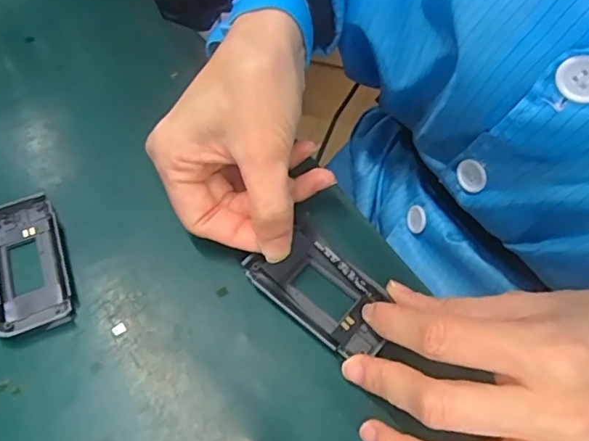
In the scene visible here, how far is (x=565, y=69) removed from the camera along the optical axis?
21.3cm

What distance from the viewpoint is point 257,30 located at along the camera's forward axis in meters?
0.255

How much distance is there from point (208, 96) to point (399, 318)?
0.426 ft

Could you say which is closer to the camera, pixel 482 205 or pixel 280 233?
pixel 280 233

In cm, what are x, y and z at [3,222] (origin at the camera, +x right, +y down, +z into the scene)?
(-15.8, 0.0, 29.1)

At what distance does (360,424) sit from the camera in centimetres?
24.6

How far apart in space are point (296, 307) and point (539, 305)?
10.6cm

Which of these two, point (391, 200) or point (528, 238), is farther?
point (391, 200)

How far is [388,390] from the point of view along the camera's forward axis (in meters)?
0.230

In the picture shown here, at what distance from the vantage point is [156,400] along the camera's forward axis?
0.250 m

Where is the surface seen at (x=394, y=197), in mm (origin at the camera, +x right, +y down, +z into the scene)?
(77, -19, 427)

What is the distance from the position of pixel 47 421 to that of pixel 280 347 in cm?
10.7

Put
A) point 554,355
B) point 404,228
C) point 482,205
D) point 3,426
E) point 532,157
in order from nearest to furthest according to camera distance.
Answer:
point 554,355 < point 3,426 < point 532,157 < point 482,205 < point 404,228

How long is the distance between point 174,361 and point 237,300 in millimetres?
41

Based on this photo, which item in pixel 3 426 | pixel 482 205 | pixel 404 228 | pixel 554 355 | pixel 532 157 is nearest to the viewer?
pixel 554 355

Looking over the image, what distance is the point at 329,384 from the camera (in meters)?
0.256

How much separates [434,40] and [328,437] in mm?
212

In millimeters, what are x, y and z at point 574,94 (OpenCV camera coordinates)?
(110, -50, 217)

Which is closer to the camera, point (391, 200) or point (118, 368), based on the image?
point (118, 368)

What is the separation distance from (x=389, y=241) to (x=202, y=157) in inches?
7.72

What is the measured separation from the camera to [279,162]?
0.251m

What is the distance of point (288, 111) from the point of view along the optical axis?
253mm

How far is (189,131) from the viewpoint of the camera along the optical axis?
25.4cm
